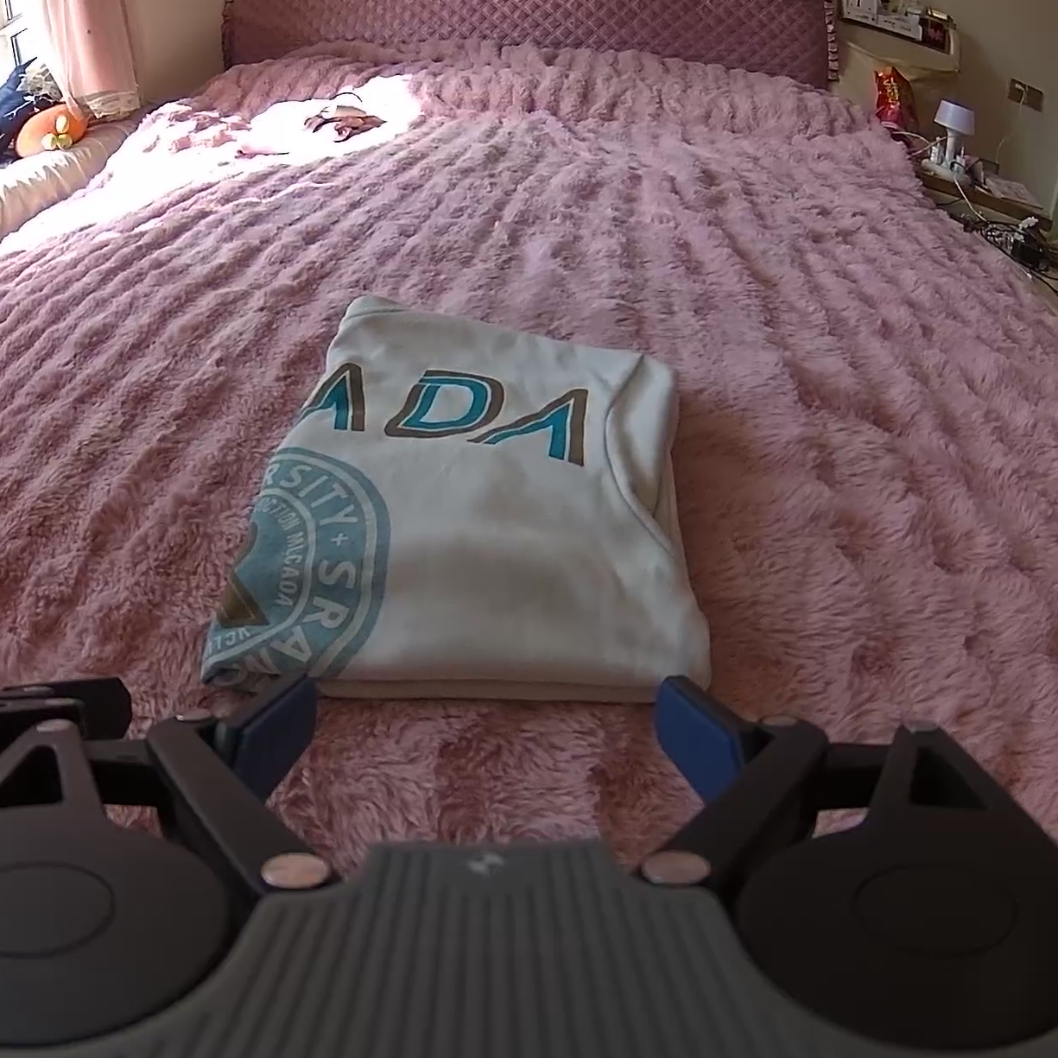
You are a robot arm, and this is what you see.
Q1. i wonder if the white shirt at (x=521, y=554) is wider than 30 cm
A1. no

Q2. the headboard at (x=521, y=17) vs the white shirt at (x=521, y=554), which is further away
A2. the headboard

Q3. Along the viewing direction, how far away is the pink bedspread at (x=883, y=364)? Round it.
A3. 48 cm

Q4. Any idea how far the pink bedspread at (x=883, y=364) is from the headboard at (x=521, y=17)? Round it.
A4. 181 cm

